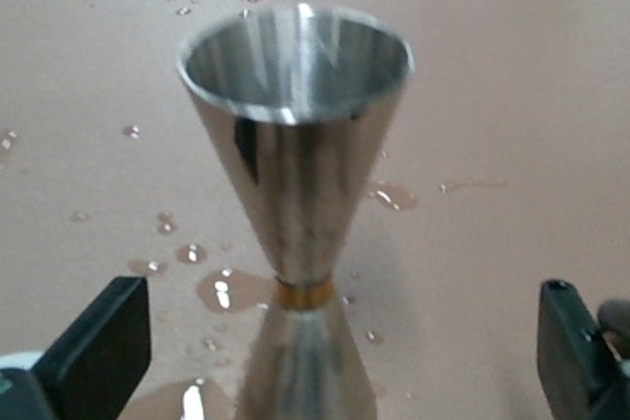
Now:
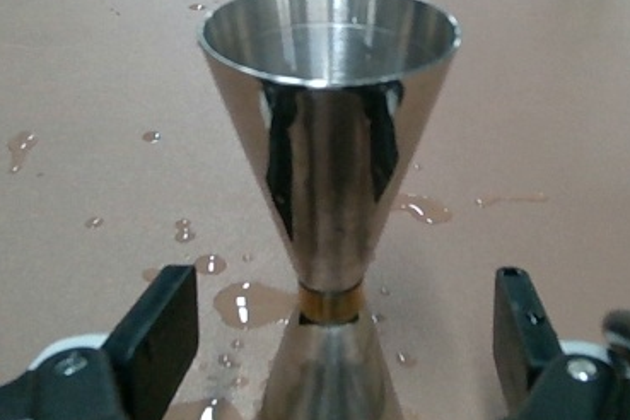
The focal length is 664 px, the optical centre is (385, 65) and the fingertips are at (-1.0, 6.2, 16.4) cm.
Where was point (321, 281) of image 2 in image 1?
[293, 276]
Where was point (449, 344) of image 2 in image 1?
[414, 321]
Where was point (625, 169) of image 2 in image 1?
[583, 153]
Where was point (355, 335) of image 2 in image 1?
[327, 321]
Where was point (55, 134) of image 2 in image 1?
[36, 130]
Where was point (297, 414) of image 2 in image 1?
[276, 391]
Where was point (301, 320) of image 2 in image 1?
[277, 307]
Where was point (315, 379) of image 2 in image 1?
[290, 361]
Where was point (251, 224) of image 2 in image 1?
[230, 214]
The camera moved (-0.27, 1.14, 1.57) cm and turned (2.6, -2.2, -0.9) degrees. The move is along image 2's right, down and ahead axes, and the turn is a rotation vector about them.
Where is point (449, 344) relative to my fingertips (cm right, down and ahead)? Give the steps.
Match in image 1: (414, 321)
Lens distortion: small
Corrected for the turn = (414, 321) rotated by (-2.6, 2.2, 0.9) degrees = (436, 358)
Shift in y = 358 - 344 = 14 px
Pixels from centre = 358 - 65 = 293 px
Depth = (focal length · move down - pixels from centre · move ahead) / shift = (664 · 1.14 - 293 · 1.57) / 14 = (756.96 - 460.01) / 14 = 296.95 / 14 = 21.2 cm
Right of the camera = (x - centre x) · depth / focal length = (449 - 385) · 21.2 / 664 = 2.0 cm
Down from the camera = (y - centre y) · depth / focal length = (344 - 65) · 21.2 / 664 = 8.9 cm
From the fingertips = (right, down, depth) - fingertips = (2.0, 8.9, 21.2) - (-1.0, 6.2, 16.4) = (3.0, 2.7, 4.8) cm
Is that point where the fingertips would close? no
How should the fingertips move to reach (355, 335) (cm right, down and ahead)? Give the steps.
Match in image 1: (327, 321)
Lens distortion: small
Corrected for the turn = (327, 321) rotated by (-2.6, 2.2, 0.9) degrees = (347, 355)
Shift in y = 355 - 335 = 20 px
Pixels from centre = 355 - 65 = 290 px
Depth = (focal length · move down - pixels from centre · move ahead) / shift = (664 · 1.14 - 290 · 1.57) / 20 = (756.96 - 455.3) / 20 = 301.66 / 20 = 15.1 cm
Right of the camera = (x - centre x) · depth / focal length = (355 - 385) · 15.1 / 664 = -0.7 cm
Down from the camera = (y - centre y) · depth / focal length = (335 - 65) · 15.1 / 664 = 6.1 cm
From the fingertips = (right, down, depth) - fingertips = (-0.7, 6.1, 15.1) - (-1.0, 6.2, 16.4) = (0.3, -0.1, -1.3) cm
Is that point where the fingertips would close? yes
